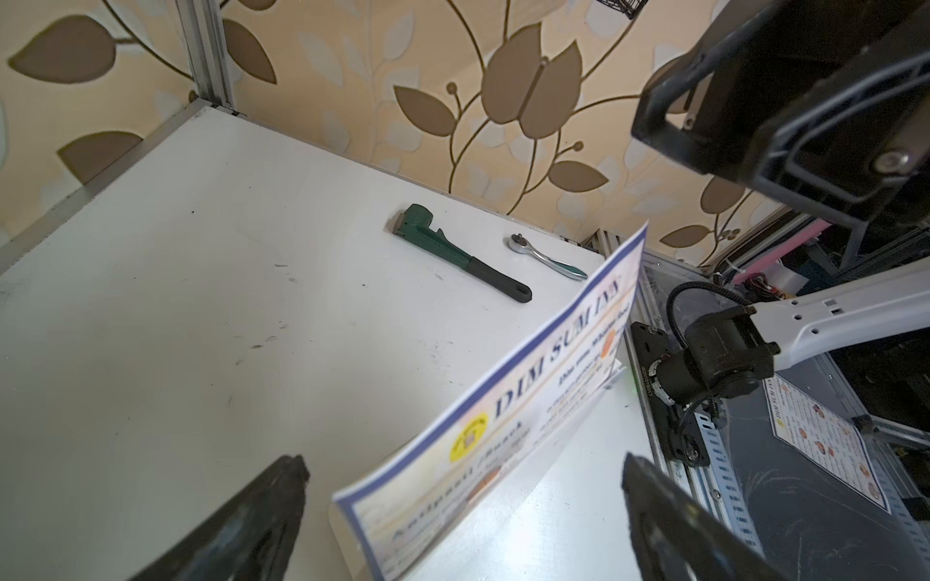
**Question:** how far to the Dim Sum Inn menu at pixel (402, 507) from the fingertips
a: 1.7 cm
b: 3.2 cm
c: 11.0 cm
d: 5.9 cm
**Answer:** d: 5.9 cm

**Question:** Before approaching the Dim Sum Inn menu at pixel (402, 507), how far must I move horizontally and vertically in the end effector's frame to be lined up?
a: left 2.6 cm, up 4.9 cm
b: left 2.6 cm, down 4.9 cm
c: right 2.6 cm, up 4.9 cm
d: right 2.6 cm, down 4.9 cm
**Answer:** b: left 2.6 cm, down 4.9 cm

